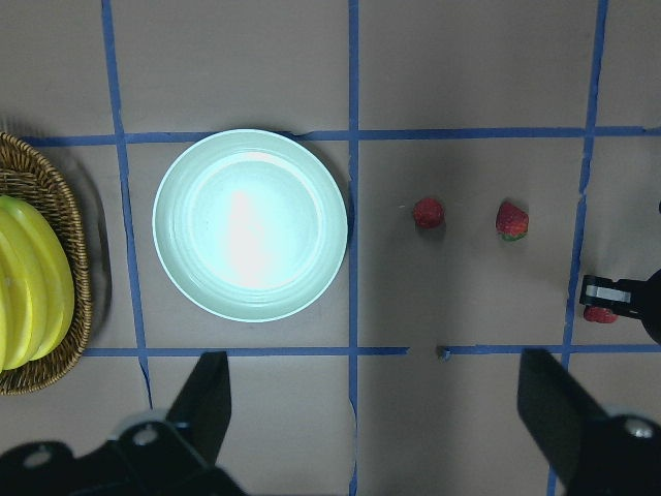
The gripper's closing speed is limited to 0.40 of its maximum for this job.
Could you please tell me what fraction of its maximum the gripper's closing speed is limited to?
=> The gripper's closing speed is limited to 0.40 of its maximum.
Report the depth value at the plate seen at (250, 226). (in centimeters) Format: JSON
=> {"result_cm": 50.1}
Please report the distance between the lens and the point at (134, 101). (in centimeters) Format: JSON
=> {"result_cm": 47.9}
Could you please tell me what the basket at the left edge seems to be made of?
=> It seems to be made of woven wicker or a similar natural fibre.
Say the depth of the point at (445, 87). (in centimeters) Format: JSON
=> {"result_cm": 47.4}
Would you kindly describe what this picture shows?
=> The picture shows a grey surface marked with a grid of blue tape, holding a pale green plate, a few red berries and a wicker basket of bananas, with dark gripper fingers at the bottom and another dark device at the right edge.
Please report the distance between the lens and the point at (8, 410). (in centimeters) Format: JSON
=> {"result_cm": 55.9}
